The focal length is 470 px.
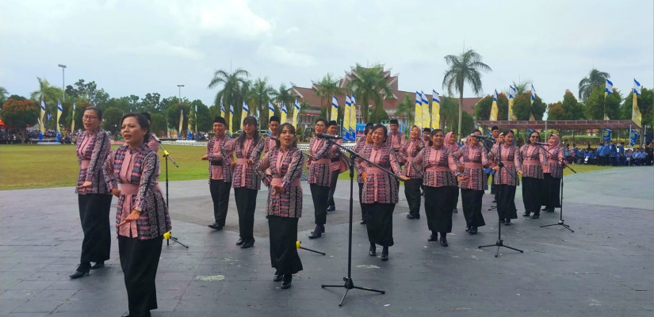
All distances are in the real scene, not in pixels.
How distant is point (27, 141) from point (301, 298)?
5660cm

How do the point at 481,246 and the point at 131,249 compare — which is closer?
the point at 131,249

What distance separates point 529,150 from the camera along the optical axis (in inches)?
371

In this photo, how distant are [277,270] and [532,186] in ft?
21.3

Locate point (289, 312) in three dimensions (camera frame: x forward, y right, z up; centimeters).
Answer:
(418, -33, -136)

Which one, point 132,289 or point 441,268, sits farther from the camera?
point 441,268

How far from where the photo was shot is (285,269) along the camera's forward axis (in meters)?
4.84

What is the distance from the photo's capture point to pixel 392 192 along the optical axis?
5969mm

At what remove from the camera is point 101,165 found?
5.16 m

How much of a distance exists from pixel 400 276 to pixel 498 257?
1708 mm

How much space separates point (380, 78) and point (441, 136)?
40.1 metres

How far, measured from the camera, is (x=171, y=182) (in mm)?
14773

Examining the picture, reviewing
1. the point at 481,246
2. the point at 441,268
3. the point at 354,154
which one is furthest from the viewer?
the point at 481,246

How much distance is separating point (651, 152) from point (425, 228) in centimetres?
2556

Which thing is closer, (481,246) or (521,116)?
(481,246)

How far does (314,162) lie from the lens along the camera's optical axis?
7.45 meters

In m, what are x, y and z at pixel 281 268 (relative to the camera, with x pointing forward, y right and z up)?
(4.84, -0.47, -1.12)

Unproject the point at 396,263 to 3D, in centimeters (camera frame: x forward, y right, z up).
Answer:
(588, 87, -130)

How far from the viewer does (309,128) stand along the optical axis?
222 ft

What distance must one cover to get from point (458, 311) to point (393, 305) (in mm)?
581

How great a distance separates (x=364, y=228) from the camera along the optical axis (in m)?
8.09

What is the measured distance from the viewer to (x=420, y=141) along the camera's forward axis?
9258 millimetres

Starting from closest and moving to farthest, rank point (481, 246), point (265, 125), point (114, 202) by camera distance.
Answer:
point (481, 246)
point (114, 202)
point (265, 125)
